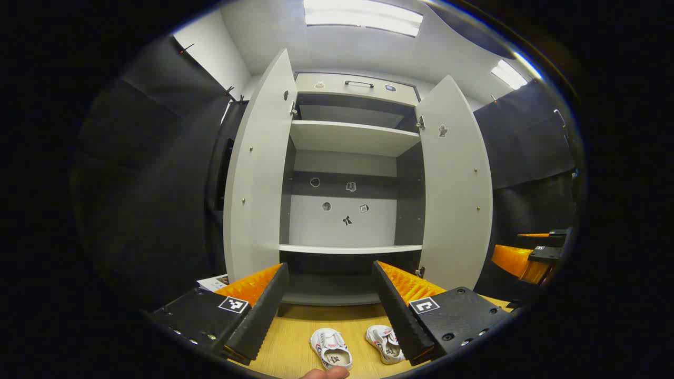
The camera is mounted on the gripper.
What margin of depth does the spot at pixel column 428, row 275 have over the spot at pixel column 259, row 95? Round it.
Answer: 18cm
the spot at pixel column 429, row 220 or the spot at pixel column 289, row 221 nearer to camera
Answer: the spot at pixel column 429, row 220
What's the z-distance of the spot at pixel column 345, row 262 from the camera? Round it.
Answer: 77cm
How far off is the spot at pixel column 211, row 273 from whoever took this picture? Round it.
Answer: 74cm
